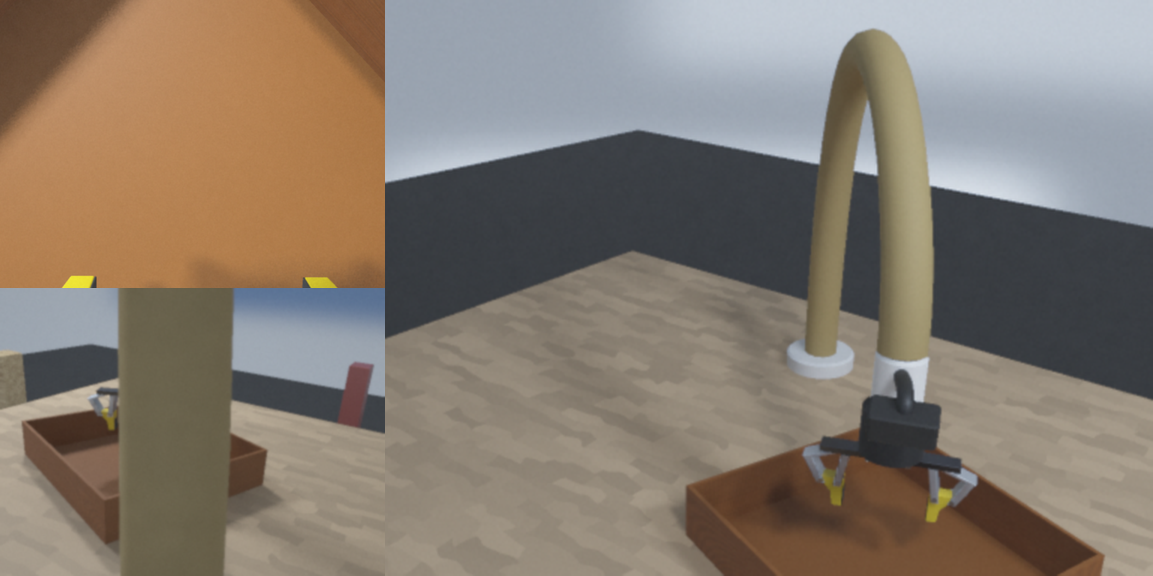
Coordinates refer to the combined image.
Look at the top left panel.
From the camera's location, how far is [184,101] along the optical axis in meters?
0.180

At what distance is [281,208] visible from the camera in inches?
7.62

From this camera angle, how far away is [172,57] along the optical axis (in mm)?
175

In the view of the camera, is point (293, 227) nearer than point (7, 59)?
No

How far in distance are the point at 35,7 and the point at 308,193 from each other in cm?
16.5

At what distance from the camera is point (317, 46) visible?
179 mm

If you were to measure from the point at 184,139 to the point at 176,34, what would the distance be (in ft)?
0.170

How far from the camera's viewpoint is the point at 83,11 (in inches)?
6.63

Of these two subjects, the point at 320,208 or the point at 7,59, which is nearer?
the point at 7,59

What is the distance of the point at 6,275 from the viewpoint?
190 millimetres

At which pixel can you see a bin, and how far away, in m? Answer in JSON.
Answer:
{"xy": [177, 131], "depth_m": 0.182}

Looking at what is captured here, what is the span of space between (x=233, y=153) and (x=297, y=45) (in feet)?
0.203

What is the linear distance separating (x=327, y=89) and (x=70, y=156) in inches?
5.27

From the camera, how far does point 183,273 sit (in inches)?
7.74

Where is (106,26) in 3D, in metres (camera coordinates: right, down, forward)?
(-0.041, -0.056, 0.170)

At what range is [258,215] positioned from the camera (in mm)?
193

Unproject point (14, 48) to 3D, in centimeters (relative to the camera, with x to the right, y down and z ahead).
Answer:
(-8.6, -4.6, 16.9)
